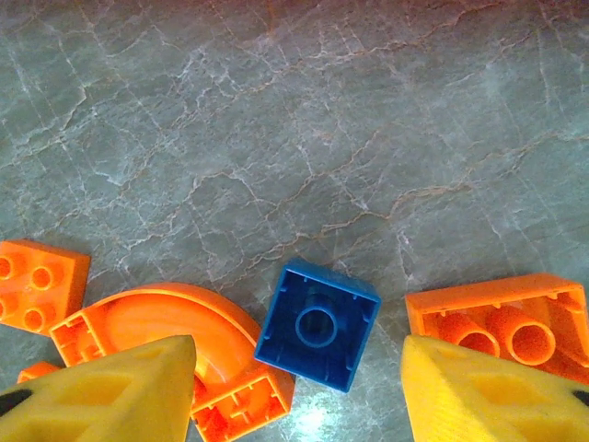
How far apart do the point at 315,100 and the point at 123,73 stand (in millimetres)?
76

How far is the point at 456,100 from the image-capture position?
0.13 meters

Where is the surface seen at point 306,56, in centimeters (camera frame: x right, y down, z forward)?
(0.3, -5.9, 13.1)

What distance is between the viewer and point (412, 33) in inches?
5.02

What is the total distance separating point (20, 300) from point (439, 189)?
16.2 centimetres

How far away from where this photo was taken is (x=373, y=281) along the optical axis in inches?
5.18

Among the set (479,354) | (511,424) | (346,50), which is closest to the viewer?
(511,424)

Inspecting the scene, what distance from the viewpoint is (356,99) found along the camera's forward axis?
0.13 metres

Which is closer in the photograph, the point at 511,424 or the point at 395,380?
the point at 511,424

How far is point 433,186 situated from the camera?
128mm

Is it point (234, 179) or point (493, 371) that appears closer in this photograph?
point (493, 371)

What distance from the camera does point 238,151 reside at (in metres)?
0.14

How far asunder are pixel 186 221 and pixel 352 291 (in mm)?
69

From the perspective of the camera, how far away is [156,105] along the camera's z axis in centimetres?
13.8

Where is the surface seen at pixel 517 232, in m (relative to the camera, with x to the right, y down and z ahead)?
(0.077, 0.005, 0.126)

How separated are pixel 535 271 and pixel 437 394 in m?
0.08

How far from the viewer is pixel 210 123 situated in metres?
0.14

